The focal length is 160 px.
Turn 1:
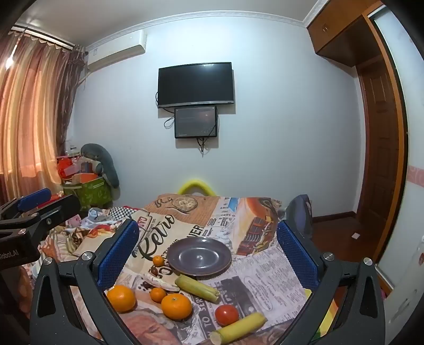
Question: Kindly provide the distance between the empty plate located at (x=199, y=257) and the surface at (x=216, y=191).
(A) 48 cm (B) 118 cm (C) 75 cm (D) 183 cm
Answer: B

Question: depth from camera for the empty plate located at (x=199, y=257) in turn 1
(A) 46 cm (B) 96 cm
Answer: A

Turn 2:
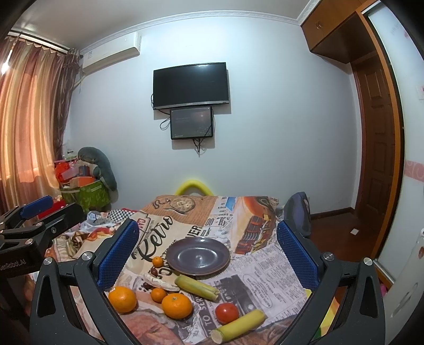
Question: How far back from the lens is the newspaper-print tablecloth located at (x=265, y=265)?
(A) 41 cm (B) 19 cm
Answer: A

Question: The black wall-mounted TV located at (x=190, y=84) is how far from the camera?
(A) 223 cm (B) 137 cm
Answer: B

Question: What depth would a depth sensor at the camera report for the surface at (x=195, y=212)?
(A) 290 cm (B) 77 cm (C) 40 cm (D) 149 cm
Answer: B

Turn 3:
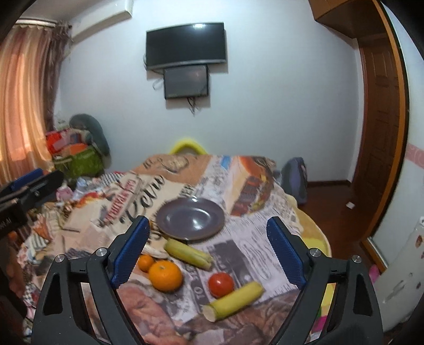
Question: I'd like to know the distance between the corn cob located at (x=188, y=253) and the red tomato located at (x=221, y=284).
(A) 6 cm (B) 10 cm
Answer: B

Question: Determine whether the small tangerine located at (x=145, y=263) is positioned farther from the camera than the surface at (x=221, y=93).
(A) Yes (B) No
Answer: B

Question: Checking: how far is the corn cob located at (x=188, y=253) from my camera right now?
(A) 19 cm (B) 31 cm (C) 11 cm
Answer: B

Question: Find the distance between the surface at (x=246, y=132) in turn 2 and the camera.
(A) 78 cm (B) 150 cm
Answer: B

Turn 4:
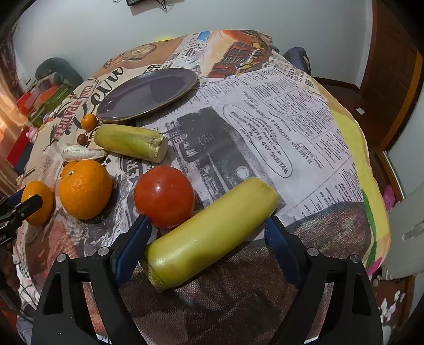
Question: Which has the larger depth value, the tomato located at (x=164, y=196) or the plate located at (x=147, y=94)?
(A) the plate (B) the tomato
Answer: A

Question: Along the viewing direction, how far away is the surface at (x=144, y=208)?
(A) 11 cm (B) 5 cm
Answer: A

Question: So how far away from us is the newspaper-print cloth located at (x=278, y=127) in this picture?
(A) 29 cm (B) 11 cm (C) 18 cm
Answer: C

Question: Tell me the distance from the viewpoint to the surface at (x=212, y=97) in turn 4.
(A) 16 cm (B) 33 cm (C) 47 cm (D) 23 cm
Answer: D

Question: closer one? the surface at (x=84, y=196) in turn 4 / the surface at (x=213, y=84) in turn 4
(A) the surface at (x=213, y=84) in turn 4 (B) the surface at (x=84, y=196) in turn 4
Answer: B

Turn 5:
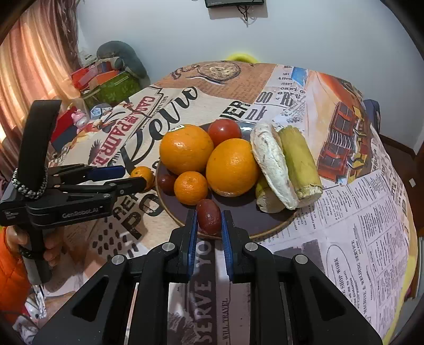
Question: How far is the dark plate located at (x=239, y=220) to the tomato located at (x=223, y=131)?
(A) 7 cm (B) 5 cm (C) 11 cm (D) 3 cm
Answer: C

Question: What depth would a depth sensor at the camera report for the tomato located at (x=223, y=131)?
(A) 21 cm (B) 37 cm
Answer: A

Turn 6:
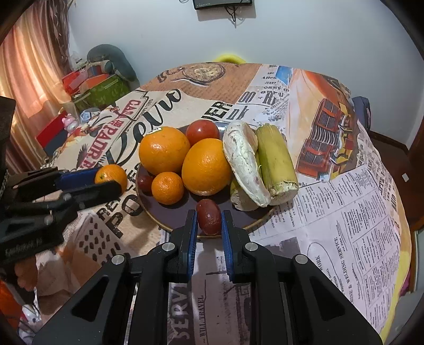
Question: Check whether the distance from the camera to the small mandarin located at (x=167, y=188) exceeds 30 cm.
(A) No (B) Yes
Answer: A

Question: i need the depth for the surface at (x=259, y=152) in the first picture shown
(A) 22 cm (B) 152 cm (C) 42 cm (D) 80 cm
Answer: B

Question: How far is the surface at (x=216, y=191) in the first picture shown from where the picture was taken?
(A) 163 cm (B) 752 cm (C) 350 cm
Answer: A

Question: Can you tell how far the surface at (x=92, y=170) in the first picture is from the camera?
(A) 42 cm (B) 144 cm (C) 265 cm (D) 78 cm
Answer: B

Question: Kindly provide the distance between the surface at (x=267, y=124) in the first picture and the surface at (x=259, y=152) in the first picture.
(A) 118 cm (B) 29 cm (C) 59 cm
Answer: B

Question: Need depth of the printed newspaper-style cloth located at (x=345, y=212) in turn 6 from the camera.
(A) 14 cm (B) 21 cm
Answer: A

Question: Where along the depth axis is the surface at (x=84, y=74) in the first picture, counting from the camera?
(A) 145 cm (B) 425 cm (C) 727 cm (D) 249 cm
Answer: A

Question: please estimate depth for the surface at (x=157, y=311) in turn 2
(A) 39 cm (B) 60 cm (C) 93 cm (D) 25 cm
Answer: D

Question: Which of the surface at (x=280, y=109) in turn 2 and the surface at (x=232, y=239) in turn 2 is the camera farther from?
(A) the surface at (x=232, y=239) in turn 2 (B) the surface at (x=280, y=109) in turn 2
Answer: B

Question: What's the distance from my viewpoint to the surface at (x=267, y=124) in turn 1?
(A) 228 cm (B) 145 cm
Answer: B

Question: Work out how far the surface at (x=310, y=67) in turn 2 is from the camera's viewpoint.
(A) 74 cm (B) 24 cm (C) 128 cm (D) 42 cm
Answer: C

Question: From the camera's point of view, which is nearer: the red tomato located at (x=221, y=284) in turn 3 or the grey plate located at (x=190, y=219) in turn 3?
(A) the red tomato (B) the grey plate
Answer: A

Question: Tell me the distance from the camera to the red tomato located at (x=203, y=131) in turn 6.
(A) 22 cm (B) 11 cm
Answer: A

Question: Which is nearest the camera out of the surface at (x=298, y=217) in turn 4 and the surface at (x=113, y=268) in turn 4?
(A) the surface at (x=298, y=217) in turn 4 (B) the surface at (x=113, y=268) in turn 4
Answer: B

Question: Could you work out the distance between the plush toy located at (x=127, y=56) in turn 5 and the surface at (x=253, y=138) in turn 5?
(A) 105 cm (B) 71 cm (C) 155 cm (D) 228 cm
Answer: C

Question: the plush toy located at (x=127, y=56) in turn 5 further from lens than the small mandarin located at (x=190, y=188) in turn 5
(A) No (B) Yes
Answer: B

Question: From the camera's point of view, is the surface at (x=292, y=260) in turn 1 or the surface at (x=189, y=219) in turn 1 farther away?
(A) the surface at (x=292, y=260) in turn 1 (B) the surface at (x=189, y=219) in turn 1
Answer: B

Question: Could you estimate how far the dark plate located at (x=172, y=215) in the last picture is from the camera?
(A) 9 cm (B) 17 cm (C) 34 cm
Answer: B

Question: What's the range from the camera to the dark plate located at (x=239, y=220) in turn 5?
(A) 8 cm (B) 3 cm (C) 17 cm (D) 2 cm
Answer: C

